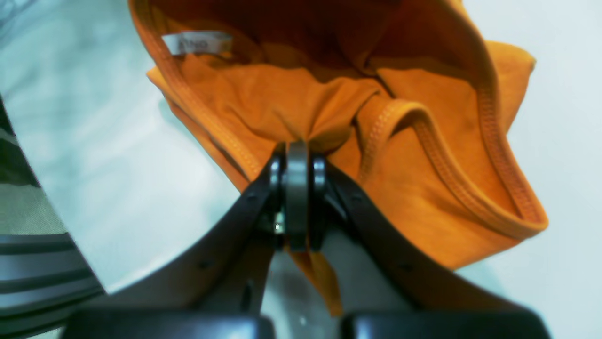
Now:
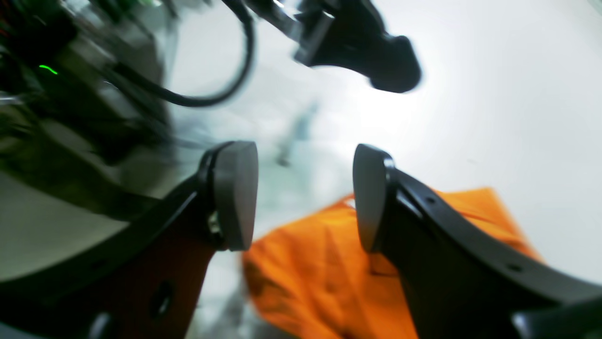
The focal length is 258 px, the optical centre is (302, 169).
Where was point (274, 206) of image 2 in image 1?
[103, 44]
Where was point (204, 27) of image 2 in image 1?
out of view
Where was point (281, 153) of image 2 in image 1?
out of view
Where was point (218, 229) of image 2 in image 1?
on the gripper
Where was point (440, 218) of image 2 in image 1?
on the gripper
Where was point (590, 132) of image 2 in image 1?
out of view
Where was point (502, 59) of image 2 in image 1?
out of view
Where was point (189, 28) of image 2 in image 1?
out of view
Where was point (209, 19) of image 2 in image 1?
out of view
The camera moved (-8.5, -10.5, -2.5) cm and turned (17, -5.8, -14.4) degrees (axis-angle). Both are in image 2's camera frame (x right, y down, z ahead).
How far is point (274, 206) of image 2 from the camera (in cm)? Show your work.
In image 1: (103, 44)
Lens distortion: small
Corrected for the turn = (103, 44) rotated by (-17, 5.8, 14.4) degrees = (181, 99)
Parallax in y = 99 − 206 = -107 px
Pixels from centre = 99 − 169 = -70 px
Depth = (focal length × move down − pixels from centre × move ahead) / parallax = (258 × (-10.5) − (-70) × (-2.5)) / (-107) = (-2709 − 175) / (-107) = -2884 / (-107) = 27.0 cm
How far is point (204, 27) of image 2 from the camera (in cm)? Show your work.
In image 1: out of view, so can't triangulate
Estimated depth ≈ 38.1 cm
